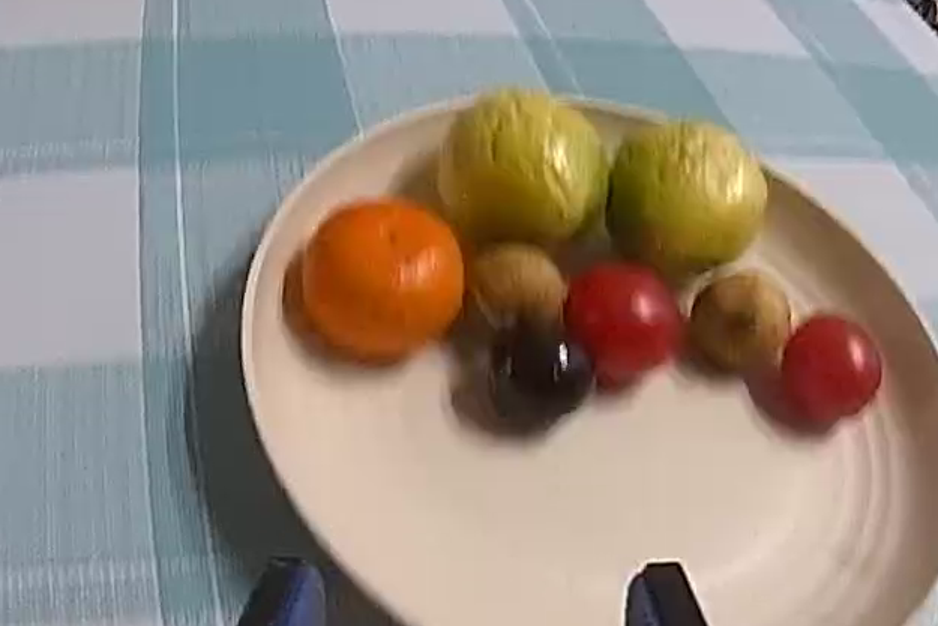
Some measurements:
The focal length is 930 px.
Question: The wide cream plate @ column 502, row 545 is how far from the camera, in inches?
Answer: It's 8.4in away.

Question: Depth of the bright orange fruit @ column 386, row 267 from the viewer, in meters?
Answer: Approximately 0.220m.

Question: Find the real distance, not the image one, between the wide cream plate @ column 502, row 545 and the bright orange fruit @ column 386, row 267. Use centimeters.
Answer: 7.1cm or so.

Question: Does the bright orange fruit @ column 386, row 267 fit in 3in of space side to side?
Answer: Yes.

